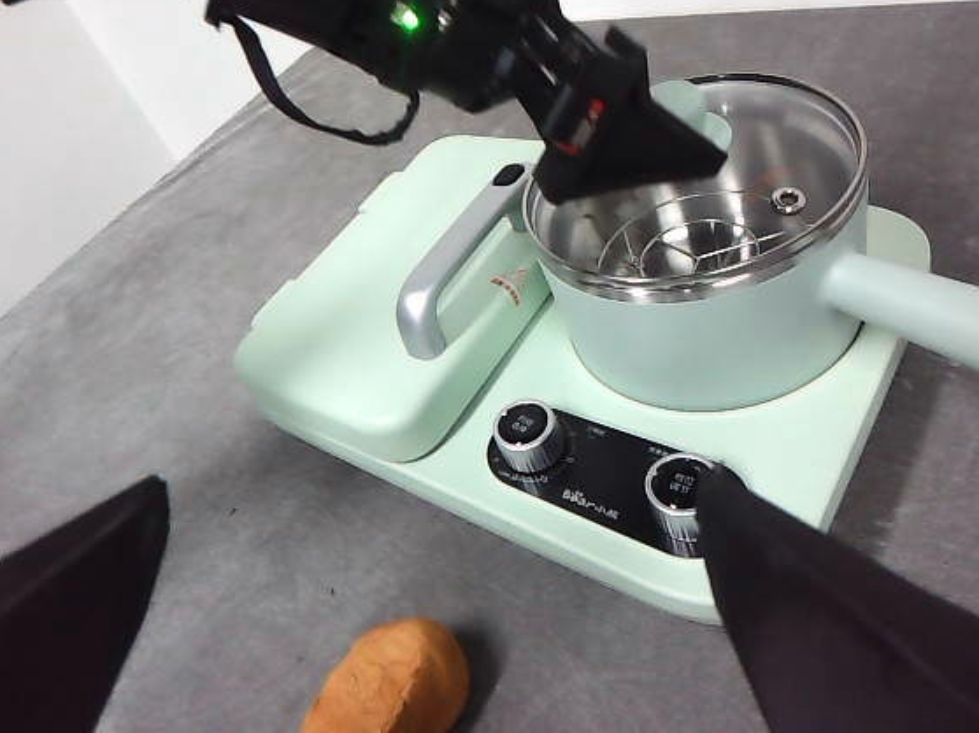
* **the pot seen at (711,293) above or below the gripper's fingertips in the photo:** above
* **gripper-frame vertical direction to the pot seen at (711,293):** down
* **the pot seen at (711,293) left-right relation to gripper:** right
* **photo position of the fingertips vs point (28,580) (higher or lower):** higher
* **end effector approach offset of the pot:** 0.212 meters
